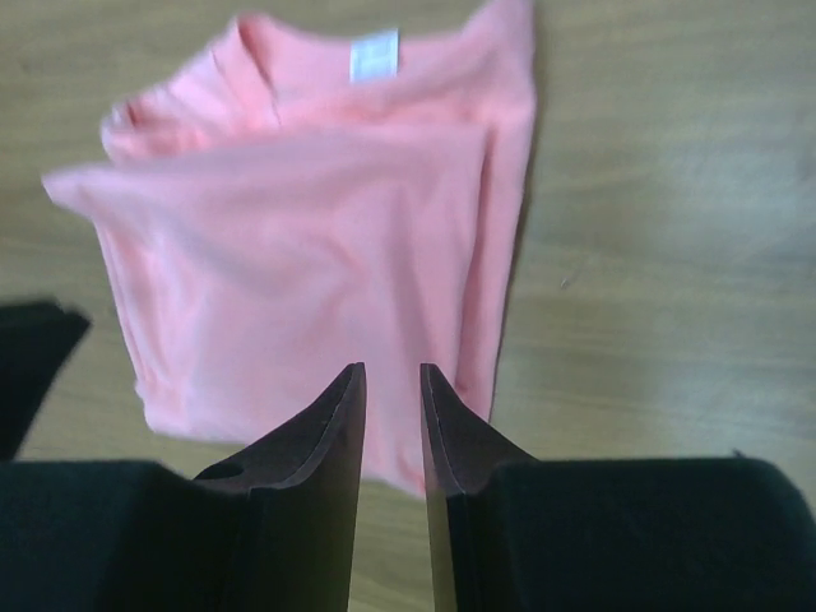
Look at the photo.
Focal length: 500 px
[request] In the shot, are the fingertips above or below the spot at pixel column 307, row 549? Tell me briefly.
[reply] The fingertips appear above the spot at pixel column 307, row 549 in the shot.
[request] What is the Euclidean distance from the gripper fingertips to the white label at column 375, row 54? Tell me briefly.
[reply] That's about 18 cm.
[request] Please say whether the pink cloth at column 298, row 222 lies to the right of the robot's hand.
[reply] no
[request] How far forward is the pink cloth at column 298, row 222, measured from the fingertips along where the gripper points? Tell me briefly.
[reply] About 14 cm.
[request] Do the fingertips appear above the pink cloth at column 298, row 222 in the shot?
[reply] No.
